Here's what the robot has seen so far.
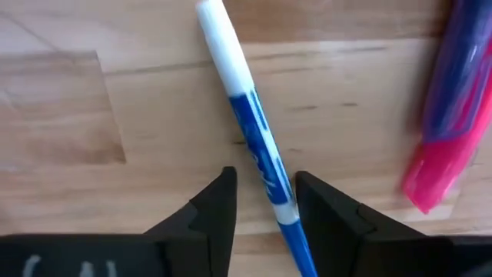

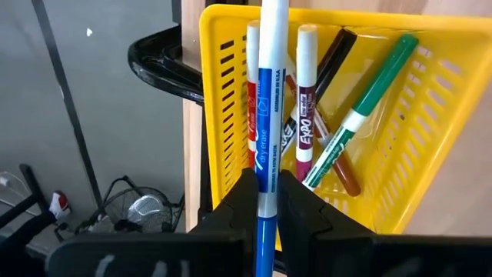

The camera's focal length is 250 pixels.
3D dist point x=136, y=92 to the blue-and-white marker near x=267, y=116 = 136.4 cm
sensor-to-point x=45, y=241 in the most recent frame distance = 246.0 cm
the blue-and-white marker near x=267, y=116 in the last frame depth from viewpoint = 9.1 cm
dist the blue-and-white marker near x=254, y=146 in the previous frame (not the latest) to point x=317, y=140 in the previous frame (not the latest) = 2.7 cm
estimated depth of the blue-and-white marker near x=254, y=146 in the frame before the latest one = 8.2 cm
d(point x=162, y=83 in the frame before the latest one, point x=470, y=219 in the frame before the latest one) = 15.3 cm
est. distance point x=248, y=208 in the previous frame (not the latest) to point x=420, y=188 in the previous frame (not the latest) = 7.3 cm
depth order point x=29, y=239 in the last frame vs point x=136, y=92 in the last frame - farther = point x=29, y=239 in the last frame
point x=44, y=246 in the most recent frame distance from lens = 247.6 cm
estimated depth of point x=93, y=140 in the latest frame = 163.3 cm
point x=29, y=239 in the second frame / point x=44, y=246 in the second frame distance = 51.1 cm
